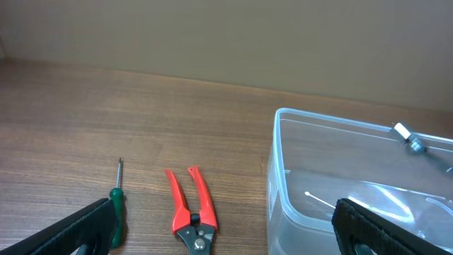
How far must I translate sideways so my jaws align with the green-handled screwdriver?
A. 13.2 cm left B. 13.2 cm right
A.
what's the forward distance to the green-handled screwdriver from the fingertips along the gripper's pointing direction
A. 67.0 cm B. 30.7 cm C. 14.0 cm
C.
